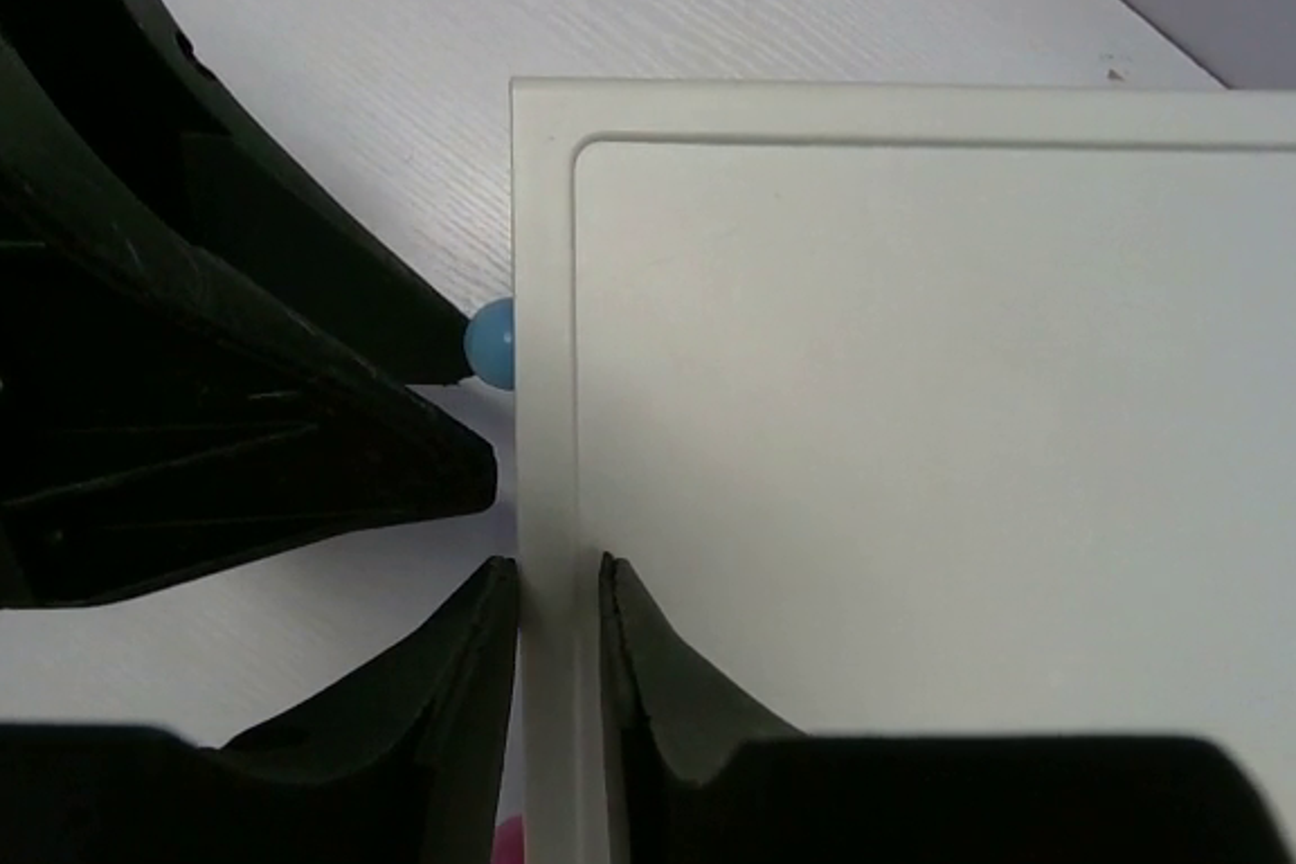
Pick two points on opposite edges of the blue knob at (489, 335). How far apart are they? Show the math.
Actual span ≈ 1.6 cm
Opposite edges: (489, 304), (489, 383)
Span in the image = 383 - 304 = 79 px
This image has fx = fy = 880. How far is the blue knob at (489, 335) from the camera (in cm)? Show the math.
Distance = focal length · actual span / span in the image = 880 · 1.6 / 79 = 17.8 cm
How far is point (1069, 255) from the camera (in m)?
0.15
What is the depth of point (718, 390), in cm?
14.8
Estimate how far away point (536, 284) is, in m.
0.14
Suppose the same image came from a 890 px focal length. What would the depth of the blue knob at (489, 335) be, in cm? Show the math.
Distance = focal length · actual span / span in the image = 890 · 1.6 / 79 = 18.0 cm
